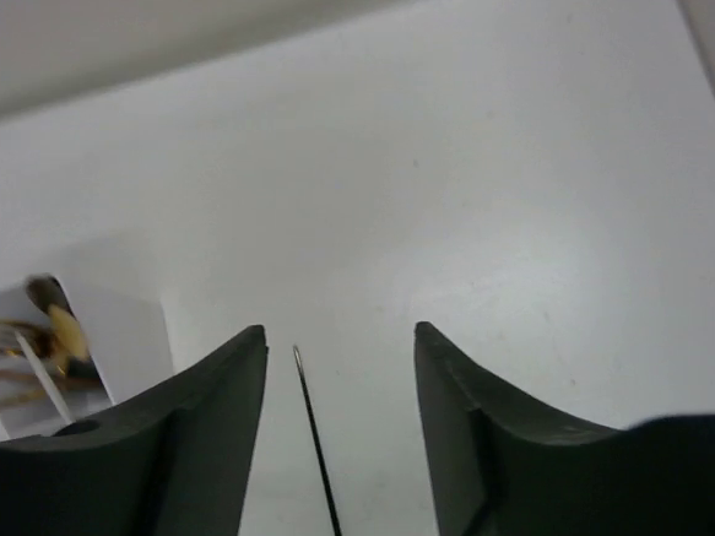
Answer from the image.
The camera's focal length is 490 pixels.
proximity winner pixel [370, 290] vs pixel [14, 223]: Pixel [370, 290].
distance from pixel [228, 476] to pixel [266, 38]: 488 mm.
camera depth of pixel [229, 17]: 496 mm.
Euclidean pixel [28, 92]–pixel [14, 223]: 151 mm.
